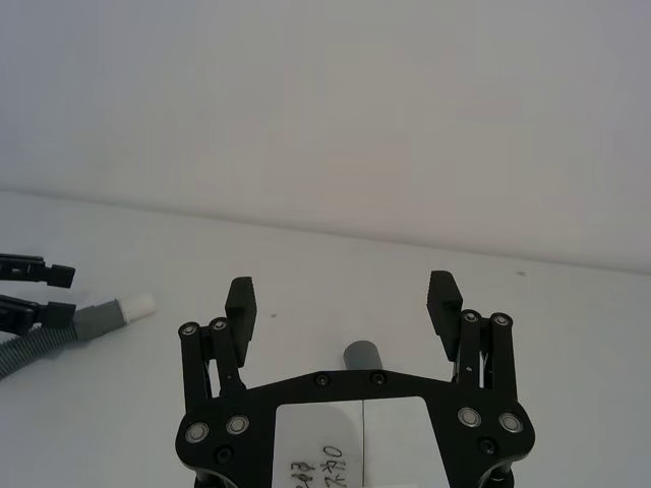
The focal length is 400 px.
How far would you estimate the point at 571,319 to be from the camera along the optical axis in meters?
0.400

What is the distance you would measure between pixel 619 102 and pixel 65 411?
556 mm

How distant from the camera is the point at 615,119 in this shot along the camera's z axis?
15.93 inches

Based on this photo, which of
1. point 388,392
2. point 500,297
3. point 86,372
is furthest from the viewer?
point 500,297

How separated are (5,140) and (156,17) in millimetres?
274

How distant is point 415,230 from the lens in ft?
1.658

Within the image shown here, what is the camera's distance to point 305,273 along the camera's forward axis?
1.387 feet

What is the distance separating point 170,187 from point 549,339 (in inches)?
18.40

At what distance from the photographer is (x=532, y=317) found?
0.398 m

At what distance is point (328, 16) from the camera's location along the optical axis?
0.385m

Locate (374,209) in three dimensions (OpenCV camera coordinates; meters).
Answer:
(0.059, -0.042, 0.498)

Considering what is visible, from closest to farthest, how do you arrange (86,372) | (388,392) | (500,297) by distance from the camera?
1. (388,392)
2. (86,372)
3. (500,297)

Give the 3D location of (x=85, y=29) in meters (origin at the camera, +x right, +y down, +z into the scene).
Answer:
(-0.257, -0.228, 0.421)

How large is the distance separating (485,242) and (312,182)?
22.8cm

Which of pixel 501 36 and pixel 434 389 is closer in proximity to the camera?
pixel 434 389

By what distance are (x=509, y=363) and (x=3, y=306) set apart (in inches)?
12.31

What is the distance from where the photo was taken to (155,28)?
1.353ft

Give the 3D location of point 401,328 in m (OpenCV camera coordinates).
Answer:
(0.066, 0.076, 0.359)

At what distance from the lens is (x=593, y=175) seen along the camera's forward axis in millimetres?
438

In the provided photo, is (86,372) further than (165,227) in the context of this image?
No

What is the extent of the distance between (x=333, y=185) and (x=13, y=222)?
38.8 centimetres

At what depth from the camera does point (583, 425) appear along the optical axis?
11.64 inches
